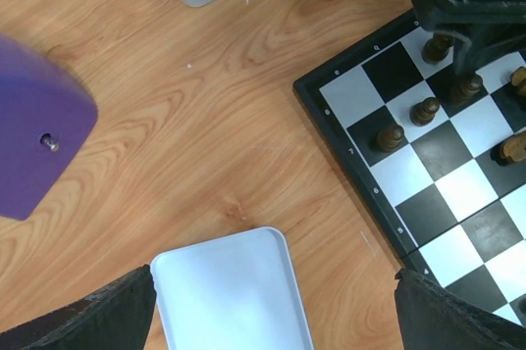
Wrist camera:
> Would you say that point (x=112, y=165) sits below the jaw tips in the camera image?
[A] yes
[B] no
[B] no
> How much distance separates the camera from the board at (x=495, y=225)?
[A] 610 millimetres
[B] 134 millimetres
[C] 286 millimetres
[C] 286 millimetres
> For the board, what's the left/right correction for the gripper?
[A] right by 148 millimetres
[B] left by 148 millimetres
[A] right by 148 millimetres
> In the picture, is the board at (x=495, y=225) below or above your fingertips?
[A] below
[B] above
[B] above
